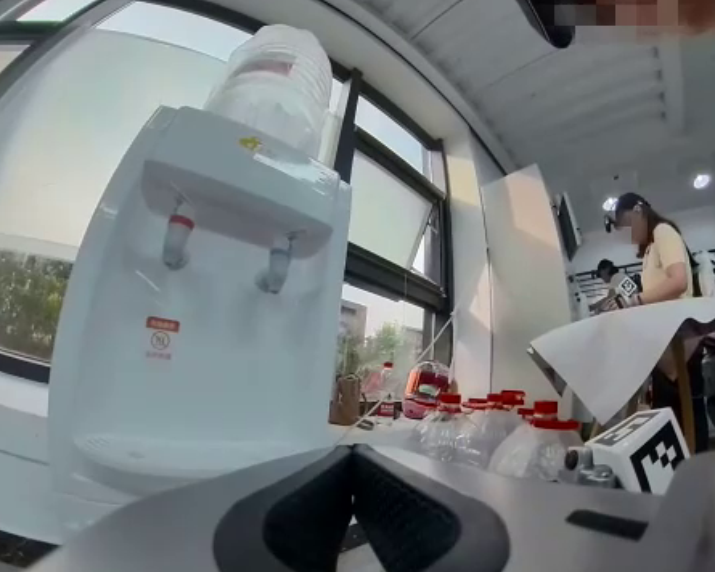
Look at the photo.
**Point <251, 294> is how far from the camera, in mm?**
271 mm

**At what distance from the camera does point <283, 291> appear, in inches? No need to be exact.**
12 in

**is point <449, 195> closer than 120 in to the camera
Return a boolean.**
True

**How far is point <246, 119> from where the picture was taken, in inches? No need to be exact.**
14 in

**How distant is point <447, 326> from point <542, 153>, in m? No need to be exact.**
2.37 m

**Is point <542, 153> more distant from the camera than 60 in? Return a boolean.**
True

